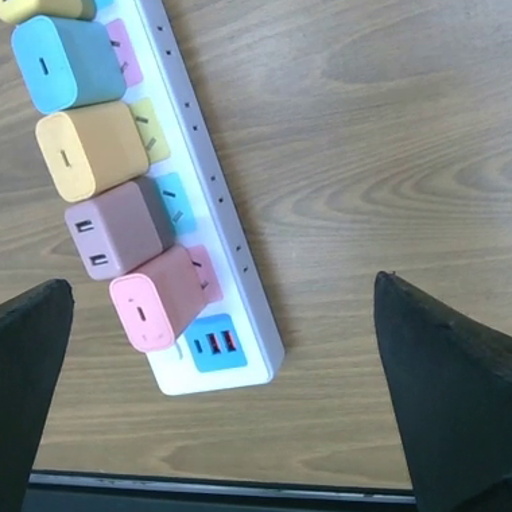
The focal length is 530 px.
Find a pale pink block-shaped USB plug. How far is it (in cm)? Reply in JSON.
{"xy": [158, 298], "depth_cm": 26.3}
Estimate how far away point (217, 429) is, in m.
0.363
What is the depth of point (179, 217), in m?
0.296
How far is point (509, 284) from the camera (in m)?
0.276
